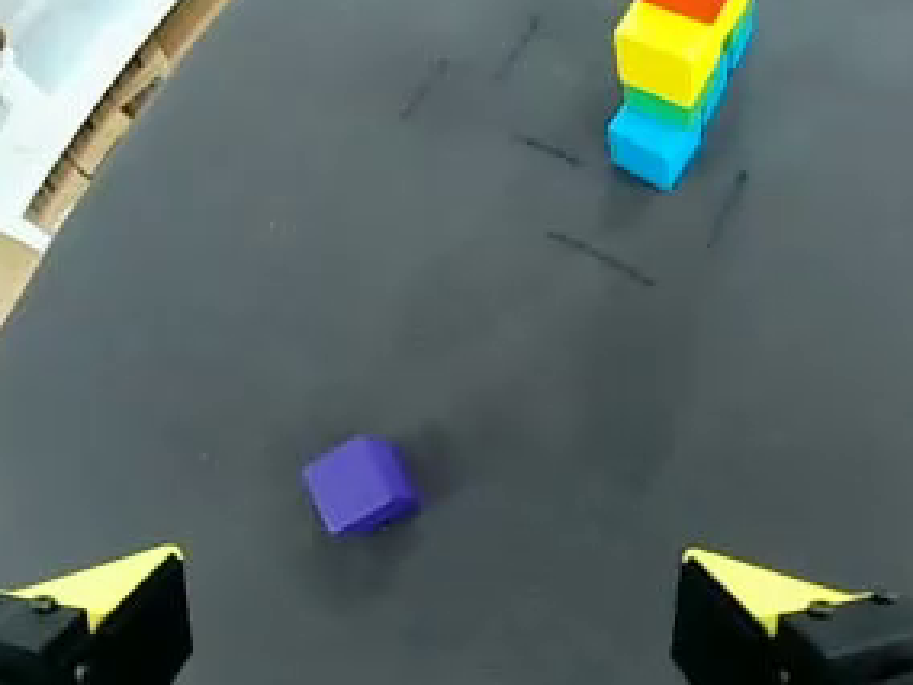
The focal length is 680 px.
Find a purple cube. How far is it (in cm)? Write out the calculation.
Pixel: (358, 480)
Edge pixels: (343, 441), (377, 528)
Apparent size = sqrt((377 - 343)^2 + (528 - 441)^2) = 93 px
Physical size: about 3.7 cm
Depth = focal length * physical size / apparent size = 680 * 3.7 / 93 = 27.1 cm
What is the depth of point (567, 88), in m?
0.31
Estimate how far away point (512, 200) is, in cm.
30.5
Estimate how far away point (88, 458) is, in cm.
33.8
